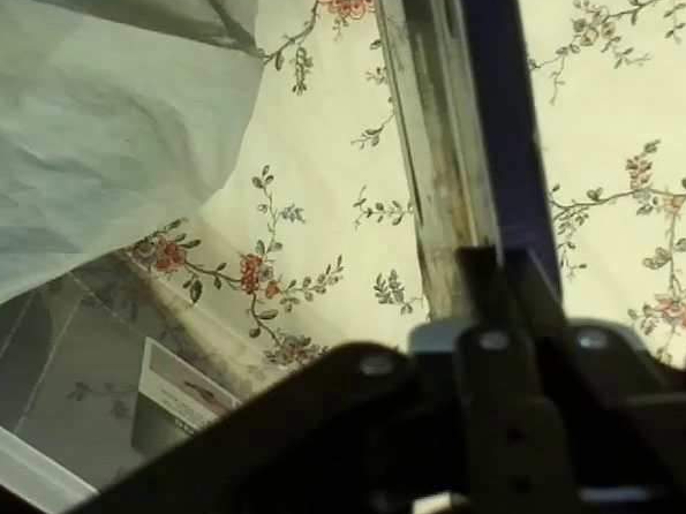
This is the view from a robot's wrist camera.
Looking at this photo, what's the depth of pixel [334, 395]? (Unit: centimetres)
Approximately 11.4 centimetres.

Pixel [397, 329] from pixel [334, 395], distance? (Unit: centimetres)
Approximately 39.2 centimetres.

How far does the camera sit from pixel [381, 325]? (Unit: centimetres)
Approximately 50.2 centimetres.

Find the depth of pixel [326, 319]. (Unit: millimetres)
Approximately 498 millimetres.

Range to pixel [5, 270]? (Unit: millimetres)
Approximately 261 millimetres.

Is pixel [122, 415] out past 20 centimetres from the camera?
Yes.

